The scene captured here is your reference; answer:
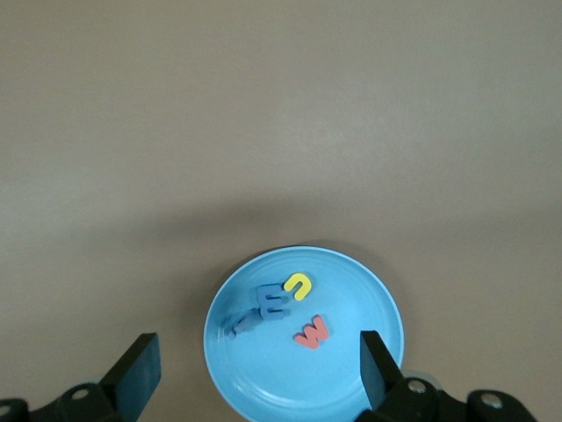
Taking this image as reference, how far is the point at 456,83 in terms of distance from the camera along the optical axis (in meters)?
0.329

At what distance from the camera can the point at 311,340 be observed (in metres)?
0.352

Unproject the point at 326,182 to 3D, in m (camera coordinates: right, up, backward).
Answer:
(0.043, 0.030, -0.343)

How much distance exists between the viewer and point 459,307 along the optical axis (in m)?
0.352

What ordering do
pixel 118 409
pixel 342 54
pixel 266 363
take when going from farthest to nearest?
pixel 266 363, pixel 342 54, pixel 118 409

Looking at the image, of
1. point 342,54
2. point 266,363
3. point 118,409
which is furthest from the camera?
point 266,363

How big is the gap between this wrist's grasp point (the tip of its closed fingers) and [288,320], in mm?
199

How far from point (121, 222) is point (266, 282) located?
16.4 cm

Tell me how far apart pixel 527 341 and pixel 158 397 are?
0.400 m

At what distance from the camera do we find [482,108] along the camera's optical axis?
1.085ft

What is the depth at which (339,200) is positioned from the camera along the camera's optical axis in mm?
345

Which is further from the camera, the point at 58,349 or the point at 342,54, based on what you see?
the point at 58,349

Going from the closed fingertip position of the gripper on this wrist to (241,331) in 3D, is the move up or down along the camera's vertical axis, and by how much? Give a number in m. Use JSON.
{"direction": "down", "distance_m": 0.059}

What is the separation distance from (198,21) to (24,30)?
177 mm

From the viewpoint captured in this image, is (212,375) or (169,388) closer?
(212,375)

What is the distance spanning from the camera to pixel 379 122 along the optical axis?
1.101ft

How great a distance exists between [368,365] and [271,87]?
277mm

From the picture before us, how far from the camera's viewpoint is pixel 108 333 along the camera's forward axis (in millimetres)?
367

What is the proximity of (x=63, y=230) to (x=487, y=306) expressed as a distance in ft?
1.484

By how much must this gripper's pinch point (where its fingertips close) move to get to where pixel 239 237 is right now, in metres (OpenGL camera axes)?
(-0.034, 0.034, -0.188)

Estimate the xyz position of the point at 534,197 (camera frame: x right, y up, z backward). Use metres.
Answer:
(0.252, 0.015, -0.338)

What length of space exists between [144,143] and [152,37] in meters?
0.105

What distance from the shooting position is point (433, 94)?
1.086ft

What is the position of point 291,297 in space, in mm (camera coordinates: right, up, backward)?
(9, -88, -352)

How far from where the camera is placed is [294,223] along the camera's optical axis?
0.348m

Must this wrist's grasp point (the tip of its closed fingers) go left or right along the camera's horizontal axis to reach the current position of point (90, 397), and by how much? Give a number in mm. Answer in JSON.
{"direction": "left", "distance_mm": 47}

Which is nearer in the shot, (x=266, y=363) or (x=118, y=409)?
(x=118, y=409)
